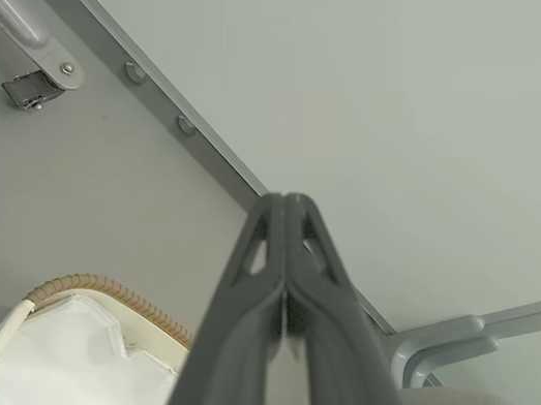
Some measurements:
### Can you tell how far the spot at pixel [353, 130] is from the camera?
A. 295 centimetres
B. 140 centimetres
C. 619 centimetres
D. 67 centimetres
D.

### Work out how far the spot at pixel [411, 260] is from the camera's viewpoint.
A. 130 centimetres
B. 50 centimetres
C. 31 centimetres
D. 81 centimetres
D.

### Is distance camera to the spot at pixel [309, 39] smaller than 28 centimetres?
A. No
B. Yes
A.

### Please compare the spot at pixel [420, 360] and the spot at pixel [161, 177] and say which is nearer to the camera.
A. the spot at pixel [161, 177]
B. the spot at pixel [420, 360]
A.

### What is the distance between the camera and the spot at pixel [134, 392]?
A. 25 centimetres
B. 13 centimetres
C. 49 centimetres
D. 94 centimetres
C.

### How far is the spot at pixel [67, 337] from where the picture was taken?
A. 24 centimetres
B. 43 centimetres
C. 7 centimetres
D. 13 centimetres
B.

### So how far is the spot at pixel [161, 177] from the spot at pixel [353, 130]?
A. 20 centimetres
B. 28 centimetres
B.

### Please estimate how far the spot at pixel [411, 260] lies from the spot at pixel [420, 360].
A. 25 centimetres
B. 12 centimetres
A.

